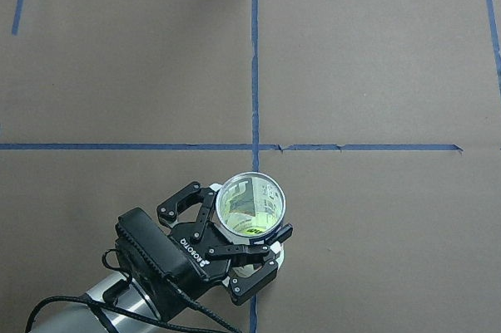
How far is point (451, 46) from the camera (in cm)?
97.2
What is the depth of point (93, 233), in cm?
85.0
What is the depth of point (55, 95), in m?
0.93
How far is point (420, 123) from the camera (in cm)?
91.9
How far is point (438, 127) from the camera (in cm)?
91.2
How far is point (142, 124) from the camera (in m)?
0.91
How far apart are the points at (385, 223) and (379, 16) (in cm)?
37.5
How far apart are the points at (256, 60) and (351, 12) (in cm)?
18.8
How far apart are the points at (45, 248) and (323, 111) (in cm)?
46.7
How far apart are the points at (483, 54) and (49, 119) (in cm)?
71.1
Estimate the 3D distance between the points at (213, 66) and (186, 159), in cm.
17.1
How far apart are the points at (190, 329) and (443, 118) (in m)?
0.51
